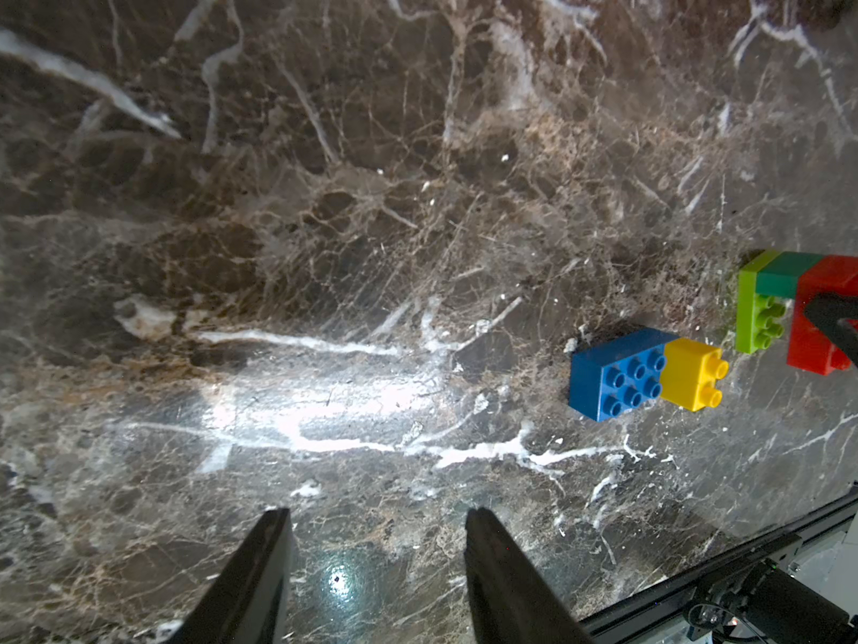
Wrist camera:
(1) Depth of the blue brick near (x=613, y=374) from the viewer?
Solution: ~0.187 m
(2) length the yellow brick near (x=692, y=374) please
Solution: ~0.035 m
(3) Any idea how far the yellow brick near (x=692, y=374) is from the blue brick near (x=613, y=374)?
Solution: ~0.045 m
(4) Give the depth of the yellow brick near (x=692, y=374) relative to the camera.
Solution: ~0.192 m
